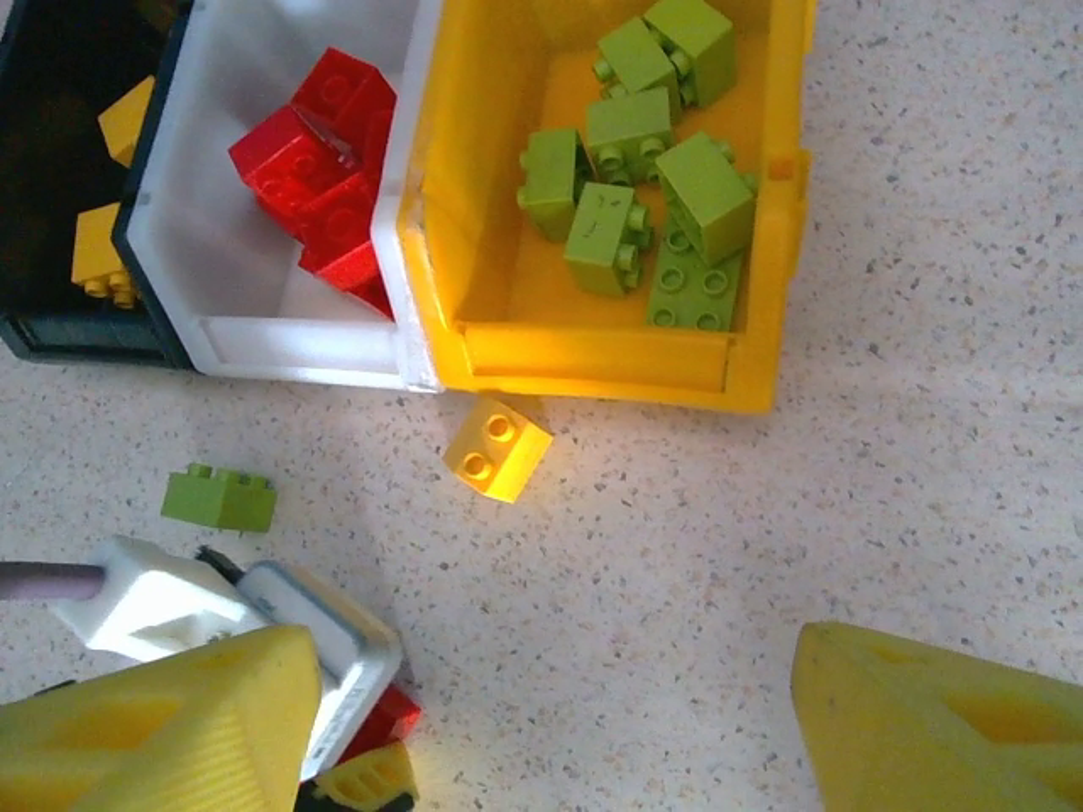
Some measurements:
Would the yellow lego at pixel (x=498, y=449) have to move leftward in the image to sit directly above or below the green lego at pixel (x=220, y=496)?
yes
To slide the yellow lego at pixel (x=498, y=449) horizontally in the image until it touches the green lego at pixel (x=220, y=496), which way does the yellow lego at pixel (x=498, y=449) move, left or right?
left
